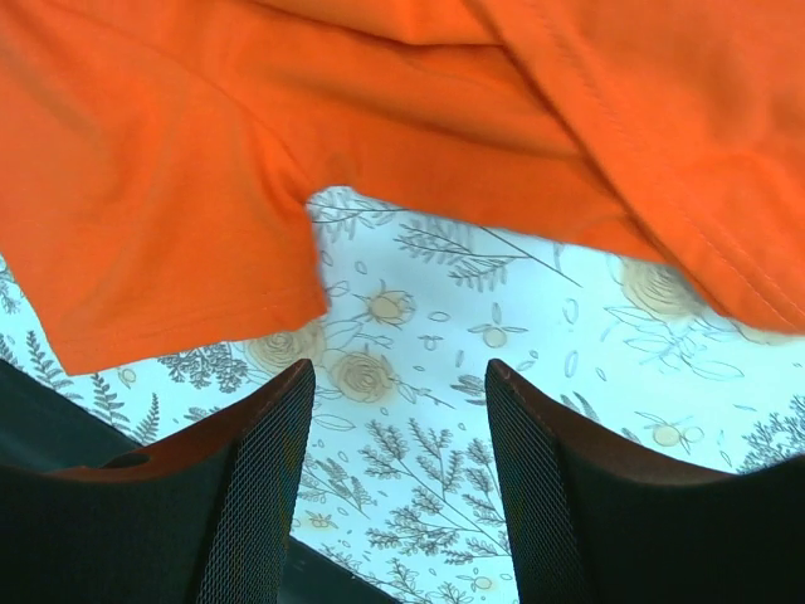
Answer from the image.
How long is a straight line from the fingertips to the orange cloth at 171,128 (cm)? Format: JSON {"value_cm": 13.5}
